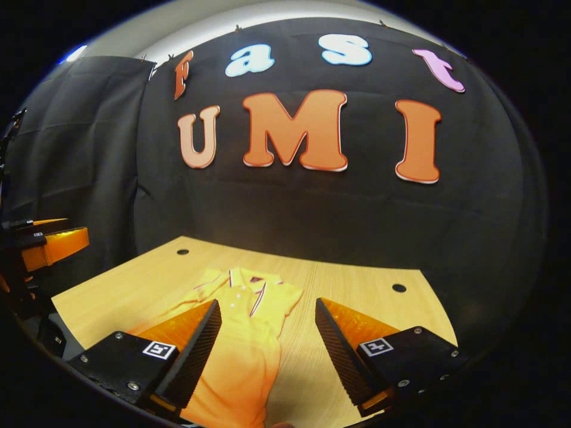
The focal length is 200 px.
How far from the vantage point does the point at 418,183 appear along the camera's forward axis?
0.472m

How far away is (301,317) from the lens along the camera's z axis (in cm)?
37.1

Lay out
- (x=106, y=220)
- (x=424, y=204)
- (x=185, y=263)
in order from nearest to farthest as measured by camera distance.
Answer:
1. (x=424, y=204)
2. (x=185, y=263)
3. (x=106, y=220)

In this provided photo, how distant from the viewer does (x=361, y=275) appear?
57.3 centimetres

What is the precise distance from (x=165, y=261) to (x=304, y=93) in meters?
0.790

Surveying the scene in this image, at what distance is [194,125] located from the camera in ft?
2.136

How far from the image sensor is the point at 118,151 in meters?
0.622

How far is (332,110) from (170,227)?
0.866m

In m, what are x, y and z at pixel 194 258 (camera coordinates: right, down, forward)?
(-0.326, 0.183, 0.620)

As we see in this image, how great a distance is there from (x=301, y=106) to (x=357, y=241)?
1.697 ft

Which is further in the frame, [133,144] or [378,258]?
[133,144]

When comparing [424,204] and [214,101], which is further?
[214,101]

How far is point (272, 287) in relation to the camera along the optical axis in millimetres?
477

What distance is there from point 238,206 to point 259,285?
0.345 metres

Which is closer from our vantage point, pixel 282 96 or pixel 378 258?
pixel 282 96

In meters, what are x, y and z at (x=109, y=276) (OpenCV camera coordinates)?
(-0.547, 0.224, 0.375)

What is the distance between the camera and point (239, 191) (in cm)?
67.2

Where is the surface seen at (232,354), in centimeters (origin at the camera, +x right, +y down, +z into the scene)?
(-8.1, 27.4, 23.4)

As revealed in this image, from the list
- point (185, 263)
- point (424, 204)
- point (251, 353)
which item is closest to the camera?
point (251, 353)

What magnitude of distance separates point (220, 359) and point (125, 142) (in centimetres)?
106.3

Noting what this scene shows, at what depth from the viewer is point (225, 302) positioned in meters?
0.388

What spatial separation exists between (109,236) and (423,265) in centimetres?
144.1

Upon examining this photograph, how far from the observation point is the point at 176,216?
2.572 ft
